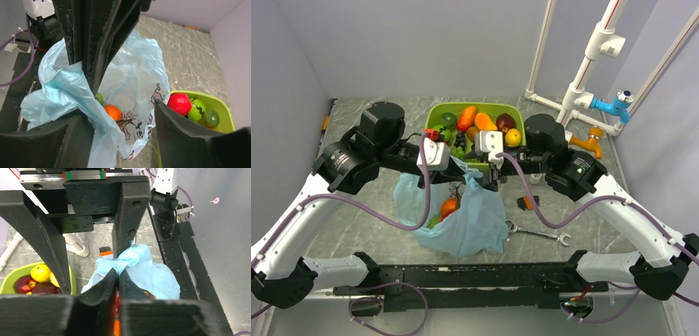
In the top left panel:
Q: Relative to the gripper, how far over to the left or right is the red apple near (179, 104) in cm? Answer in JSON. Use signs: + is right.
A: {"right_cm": 15.4}
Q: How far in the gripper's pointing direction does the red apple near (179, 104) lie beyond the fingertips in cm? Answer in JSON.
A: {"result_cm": 17.1}
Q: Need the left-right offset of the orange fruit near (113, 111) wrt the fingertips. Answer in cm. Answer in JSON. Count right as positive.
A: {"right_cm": -4.2}
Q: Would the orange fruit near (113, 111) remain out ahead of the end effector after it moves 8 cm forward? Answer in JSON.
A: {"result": true}
